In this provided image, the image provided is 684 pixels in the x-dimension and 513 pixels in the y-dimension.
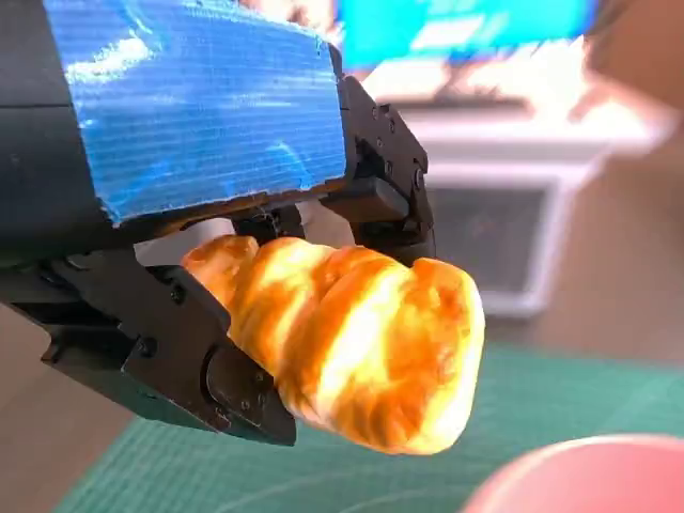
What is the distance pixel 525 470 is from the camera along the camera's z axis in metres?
0.175

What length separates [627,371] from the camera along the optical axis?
0.354 m

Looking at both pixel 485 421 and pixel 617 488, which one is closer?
pixel 617 488

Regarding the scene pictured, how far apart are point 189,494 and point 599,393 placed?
0.315m

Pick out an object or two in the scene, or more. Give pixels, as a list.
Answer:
- glazed loaf [359, 342]

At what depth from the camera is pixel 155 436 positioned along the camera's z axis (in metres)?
0.313

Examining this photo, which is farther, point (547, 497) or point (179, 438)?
point (179, 438)

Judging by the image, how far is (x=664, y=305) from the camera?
4.602ft

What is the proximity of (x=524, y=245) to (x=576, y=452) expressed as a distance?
995mm

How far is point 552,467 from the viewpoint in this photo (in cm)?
18.0

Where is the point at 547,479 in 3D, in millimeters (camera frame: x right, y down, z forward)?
(90, 96, 181)

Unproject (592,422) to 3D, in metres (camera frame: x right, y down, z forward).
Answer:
(0.188, 0.122, 0.310)

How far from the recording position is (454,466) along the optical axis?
0.930ft

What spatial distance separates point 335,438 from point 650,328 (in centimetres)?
139.6

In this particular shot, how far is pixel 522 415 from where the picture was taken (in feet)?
1.041

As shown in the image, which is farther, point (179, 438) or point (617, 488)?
point (179, 438)

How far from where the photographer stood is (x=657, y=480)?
18.6 cm

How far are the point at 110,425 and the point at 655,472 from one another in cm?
34.9
